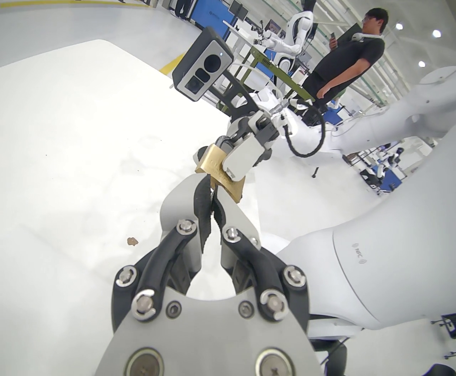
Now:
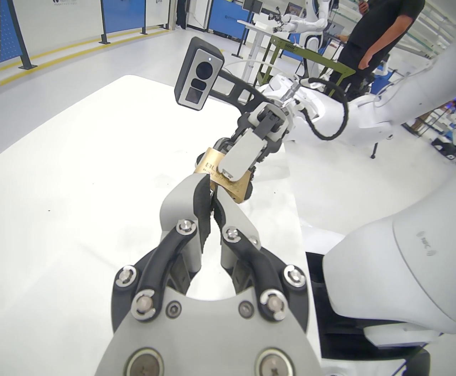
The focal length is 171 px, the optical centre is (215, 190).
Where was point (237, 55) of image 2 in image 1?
hidden
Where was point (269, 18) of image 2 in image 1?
[252, 29]
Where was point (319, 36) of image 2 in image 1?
[291, 60]
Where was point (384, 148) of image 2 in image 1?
[323, 171]
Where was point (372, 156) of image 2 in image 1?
[313, 176]
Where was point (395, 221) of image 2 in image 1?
[335, 233]
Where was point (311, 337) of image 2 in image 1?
hidden
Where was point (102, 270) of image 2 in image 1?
[53, 260]
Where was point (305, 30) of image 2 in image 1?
[281, 50]
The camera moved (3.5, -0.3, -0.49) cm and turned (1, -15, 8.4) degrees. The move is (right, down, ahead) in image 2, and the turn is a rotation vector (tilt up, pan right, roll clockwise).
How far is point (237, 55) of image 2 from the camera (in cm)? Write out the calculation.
Same point in image 1: hidden, so can't triangulate
Estimated depth ~ 372.8 cm
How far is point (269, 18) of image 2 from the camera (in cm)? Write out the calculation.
Same point in image 1: (252, 29)
Lens distortion: too large to triangulate
Estimated depth ~ 205.9 cm
